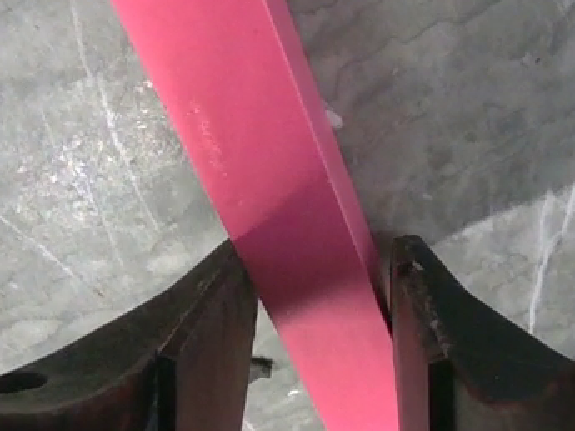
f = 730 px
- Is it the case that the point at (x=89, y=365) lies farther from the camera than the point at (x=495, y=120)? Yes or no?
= no
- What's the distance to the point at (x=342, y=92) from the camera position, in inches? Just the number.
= 5.2
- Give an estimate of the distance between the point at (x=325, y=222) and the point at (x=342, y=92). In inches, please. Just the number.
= 1.0
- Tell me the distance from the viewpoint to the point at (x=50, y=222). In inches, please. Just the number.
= 6.0
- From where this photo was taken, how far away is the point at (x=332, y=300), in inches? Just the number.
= 5.4
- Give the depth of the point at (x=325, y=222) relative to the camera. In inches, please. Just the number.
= 5.0
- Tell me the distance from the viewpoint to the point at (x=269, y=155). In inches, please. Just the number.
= 4.7
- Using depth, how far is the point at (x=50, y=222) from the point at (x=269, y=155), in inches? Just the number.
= 2.2
